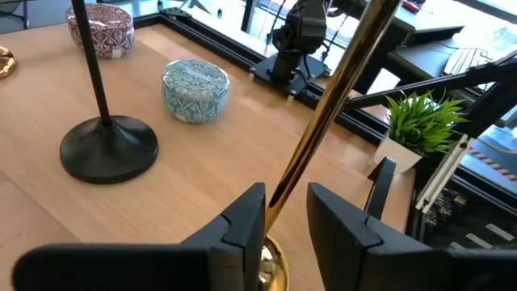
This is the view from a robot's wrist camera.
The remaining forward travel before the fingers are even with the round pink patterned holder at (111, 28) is 19.4 cm.
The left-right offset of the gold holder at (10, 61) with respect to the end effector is 24.6 cm left.
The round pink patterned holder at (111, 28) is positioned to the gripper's left.
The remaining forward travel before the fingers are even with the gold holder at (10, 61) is 15.9 cm.
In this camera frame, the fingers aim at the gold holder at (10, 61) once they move up.
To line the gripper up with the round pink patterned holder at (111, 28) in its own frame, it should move 16.4 cm left and 8.0 cm up.
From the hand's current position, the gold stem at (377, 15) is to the right.
